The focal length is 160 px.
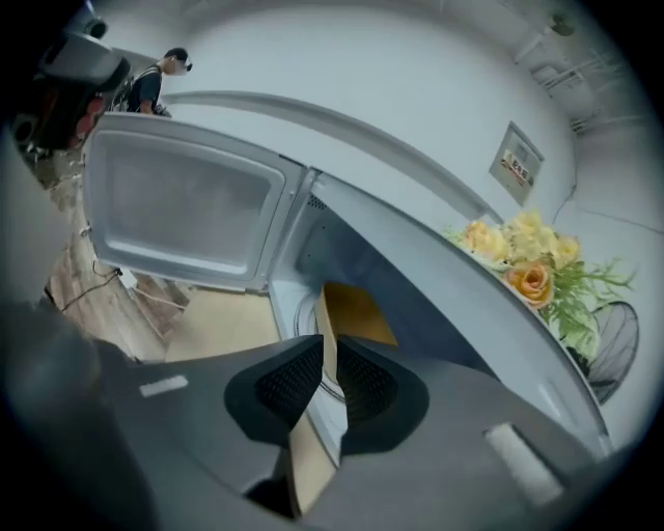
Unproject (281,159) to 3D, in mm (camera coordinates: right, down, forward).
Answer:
(-66, -129, 176)

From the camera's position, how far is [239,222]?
212 millimetres

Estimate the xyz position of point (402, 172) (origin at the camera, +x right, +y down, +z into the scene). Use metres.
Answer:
(0.508, -0.646, 1.021)

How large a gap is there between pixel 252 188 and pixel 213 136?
3.29 inches

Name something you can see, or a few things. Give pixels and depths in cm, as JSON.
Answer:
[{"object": "brown container", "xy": [357, 308], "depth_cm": 29.7}]

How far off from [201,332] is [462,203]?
4.995ft

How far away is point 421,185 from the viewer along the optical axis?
101.8cm

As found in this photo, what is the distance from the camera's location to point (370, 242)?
119mm

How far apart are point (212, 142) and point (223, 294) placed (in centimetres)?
24.2

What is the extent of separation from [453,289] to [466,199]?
1.382 metres

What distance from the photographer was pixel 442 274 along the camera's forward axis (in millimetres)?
77

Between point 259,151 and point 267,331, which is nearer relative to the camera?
point 259,151

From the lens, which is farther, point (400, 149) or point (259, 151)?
point (400, 149)

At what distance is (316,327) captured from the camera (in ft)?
0.806

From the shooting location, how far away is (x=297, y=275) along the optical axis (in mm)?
311

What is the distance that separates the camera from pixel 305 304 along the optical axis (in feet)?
0.910

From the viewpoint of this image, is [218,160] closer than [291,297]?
Yes

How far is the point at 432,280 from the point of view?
3.20 inches
